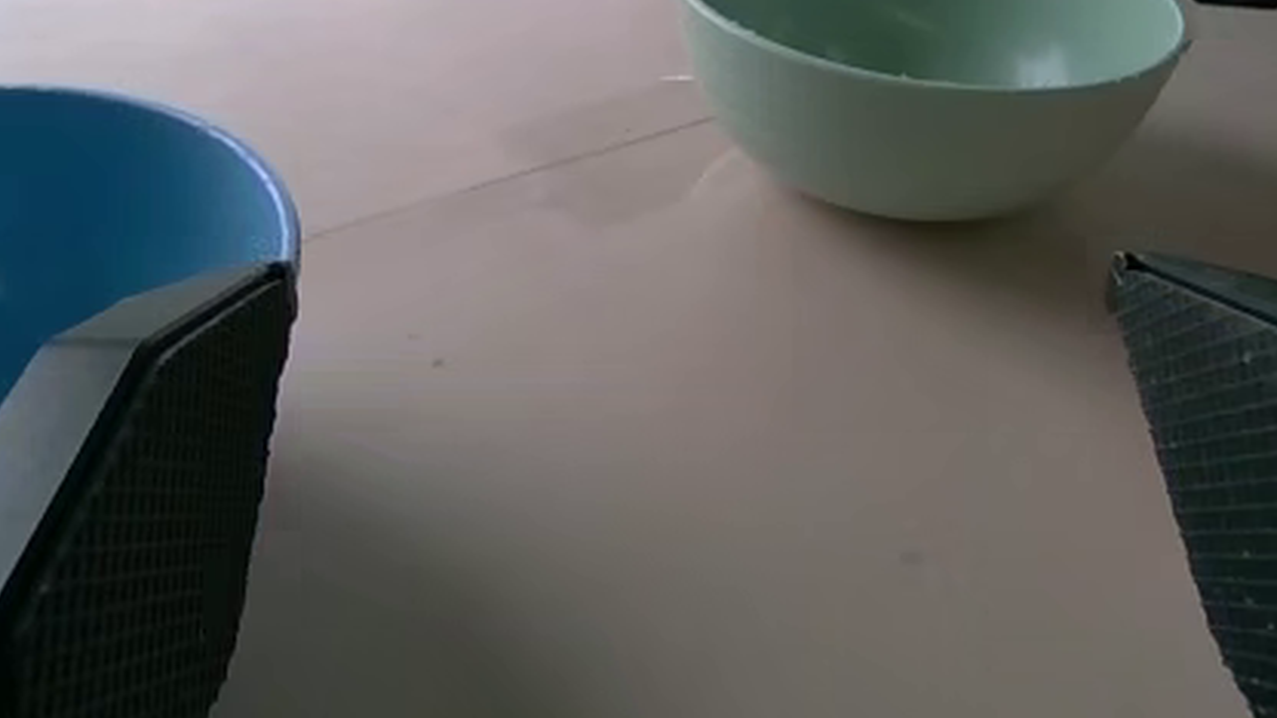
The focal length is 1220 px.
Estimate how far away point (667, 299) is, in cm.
28.2
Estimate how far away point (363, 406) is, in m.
0.247
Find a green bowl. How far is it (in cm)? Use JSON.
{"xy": [907, 93], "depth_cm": 27.4}
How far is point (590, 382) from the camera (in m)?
0.257
